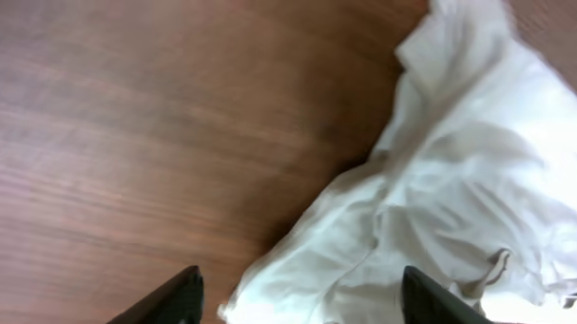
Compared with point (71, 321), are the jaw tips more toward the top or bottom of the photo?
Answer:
The jaw tips are nearer the top of the photo than point (71, 321).
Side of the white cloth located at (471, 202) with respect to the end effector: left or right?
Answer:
Should be right.
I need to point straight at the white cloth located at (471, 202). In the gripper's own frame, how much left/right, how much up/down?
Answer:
It's 100 millimeters right and 25 millimeters down.
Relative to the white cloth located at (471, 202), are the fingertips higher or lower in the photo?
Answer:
The fingertips are lower in the photo.
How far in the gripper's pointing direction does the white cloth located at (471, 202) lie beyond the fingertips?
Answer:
86 millimeters forward.
